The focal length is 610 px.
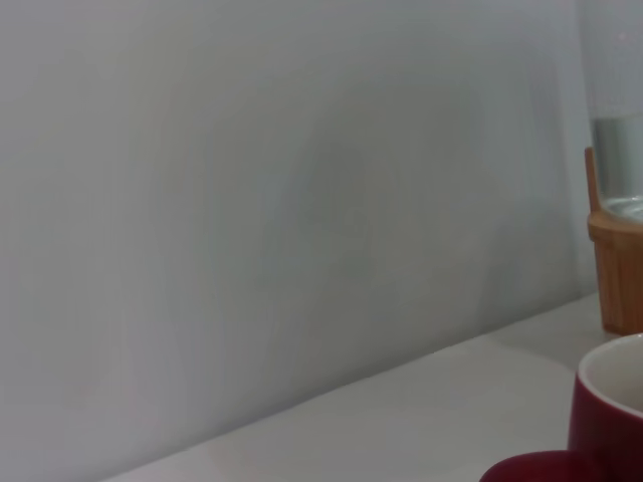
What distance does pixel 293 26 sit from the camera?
417 millimetres

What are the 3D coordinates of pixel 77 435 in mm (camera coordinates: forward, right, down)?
(385, -147, 120)

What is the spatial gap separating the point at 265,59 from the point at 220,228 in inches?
4.60

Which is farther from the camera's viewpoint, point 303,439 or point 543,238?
point 543,238

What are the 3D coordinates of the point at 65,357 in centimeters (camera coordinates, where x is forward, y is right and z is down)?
(37.6, -15.2, 7.0)

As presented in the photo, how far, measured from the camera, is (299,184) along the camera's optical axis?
0.434 meters

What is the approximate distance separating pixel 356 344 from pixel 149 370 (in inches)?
6.15

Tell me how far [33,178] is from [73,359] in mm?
112

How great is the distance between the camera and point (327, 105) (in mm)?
435

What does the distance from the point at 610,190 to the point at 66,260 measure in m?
0.327

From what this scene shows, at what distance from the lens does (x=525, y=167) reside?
20.73 inches

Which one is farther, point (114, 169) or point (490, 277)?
point (490, 277)

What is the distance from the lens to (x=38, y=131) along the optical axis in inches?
13.94

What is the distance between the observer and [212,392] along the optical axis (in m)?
0.422

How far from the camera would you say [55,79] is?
1.164 feet

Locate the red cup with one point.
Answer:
(612, 423)

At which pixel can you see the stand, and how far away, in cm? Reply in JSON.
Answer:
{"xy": [615, 272], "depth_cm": 44.6}

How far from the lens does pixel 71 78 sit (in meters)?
0.359
